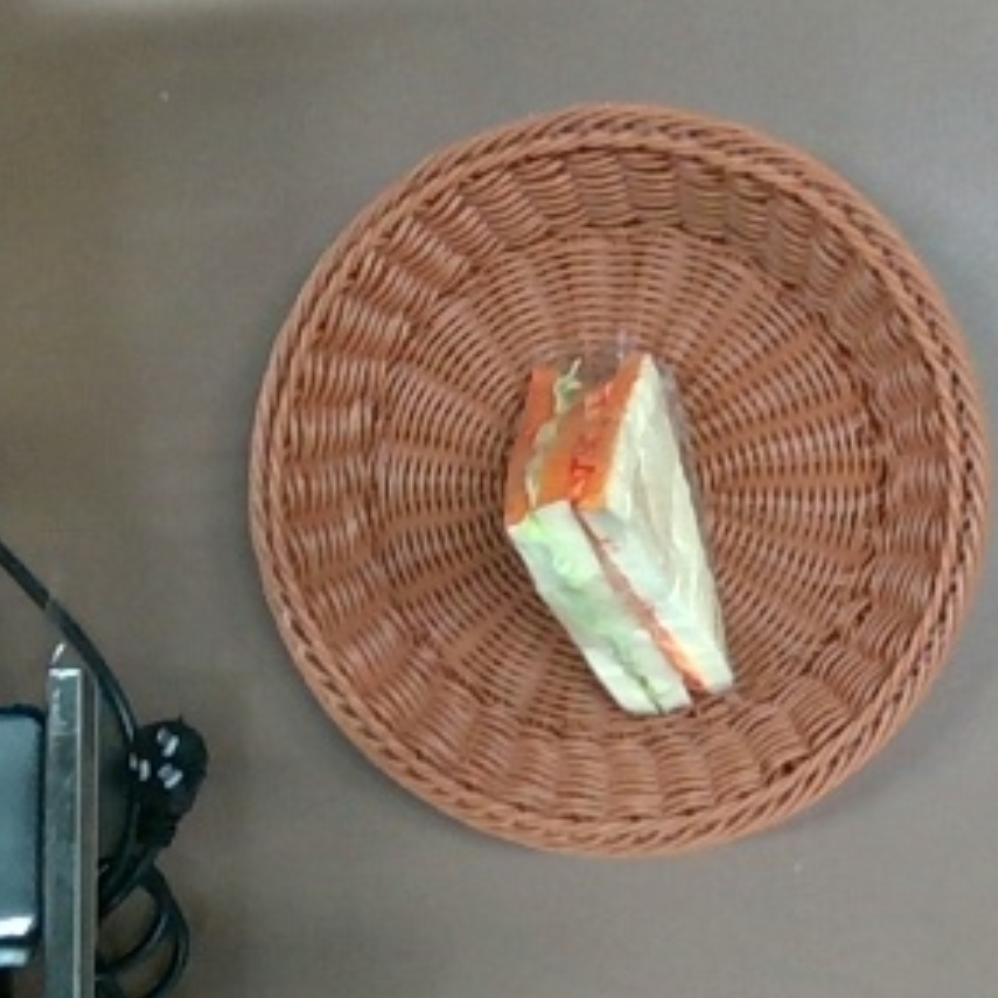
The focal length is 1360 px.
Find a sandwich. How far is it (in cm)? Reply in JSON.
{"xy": [600, 502], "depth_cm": 45.7}
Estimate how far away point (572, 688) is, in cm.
58.4
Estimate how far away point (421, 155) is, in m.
0.575
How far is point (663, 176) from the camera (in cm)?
53.5
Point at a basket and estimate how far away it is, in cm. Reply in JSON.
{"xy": [677, 236], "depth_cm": 55.6}
